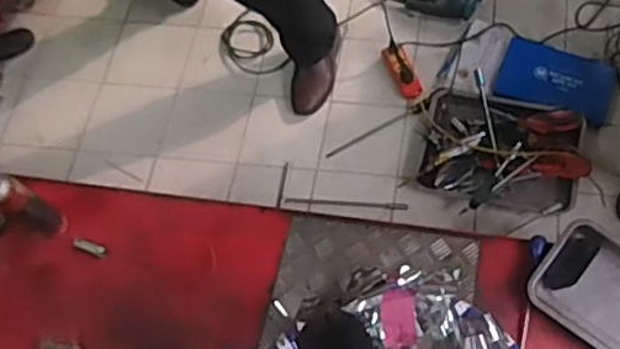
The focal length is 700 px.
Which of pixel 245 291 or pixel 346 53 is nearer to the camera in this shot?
pixel 245 291

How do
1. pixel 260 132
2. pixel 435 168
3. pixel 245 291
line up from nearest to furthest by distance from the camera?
1. pixel 245 291
2. pixel 435 168
3. pixel 260 132

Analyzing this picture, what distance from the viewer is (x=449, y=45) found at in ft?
5.73

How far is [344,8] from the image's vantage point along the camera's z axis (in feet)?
6.06

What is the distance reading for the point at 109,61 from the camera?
1.92 m

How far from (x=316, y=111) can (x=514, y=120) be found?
0.49 m

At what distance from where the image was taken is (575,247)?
1.29 metres

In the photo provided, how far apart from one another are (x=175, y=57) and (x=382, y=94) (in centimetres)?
53.4

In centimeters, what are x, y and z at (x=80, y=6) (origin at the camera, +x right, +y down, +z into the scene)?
(-57.7, -44.1, 203.6)

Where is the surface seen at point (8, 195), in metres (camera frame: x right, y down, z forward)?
(-0.519, 0.038, 1.411)

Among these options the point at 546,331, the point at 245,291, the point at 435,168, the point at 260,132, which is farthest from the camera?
the point at 260,132

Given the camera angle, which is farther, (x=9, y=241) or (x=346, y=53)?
(x=346, y=53)

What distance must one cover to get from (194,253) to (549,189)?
77.5cm

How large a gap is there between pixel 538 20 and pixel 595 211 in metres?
0.57

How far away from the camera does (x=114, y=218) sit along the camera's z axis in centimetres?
153.3

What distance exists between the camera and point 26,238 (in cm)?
154.7

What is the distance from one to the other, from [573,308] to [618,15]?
2.751 ft

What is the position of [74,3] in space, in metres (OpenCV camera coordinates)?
(-0.591, -0.449, 2.034)

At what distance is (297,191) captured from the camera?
5.554ft

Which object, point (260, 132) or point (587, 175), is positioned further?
point (260, 132)

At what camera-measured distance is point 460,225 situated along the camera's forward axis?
1.56 m

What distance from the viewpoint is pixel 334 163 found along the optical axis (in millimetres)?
1701

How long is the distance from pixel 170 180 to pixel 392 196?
0.52 metres
